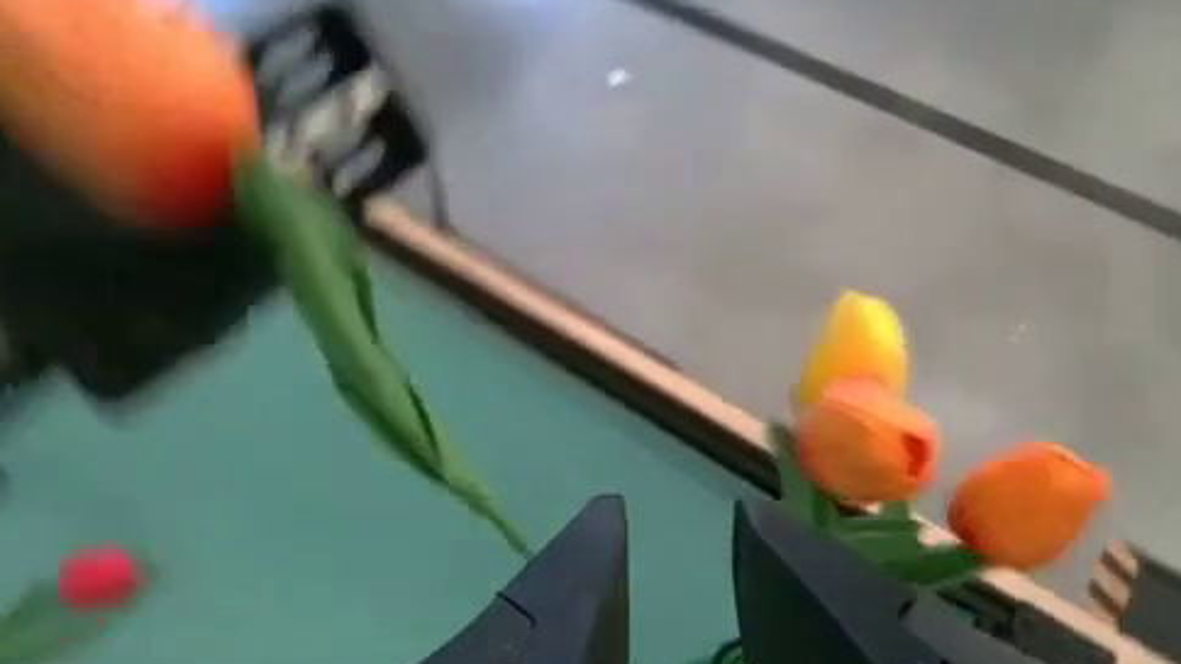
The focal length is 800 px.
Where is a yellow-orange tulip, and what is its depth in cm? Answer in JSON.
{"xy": [862, 347], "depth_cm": 23.2}
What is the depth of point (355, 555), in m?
0.535
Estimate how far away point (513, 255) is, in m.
1.719
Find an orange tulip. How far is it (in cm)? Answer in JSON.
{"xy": [1030, 494], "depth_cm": 22.1}
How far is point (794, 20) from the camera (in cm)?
201.7
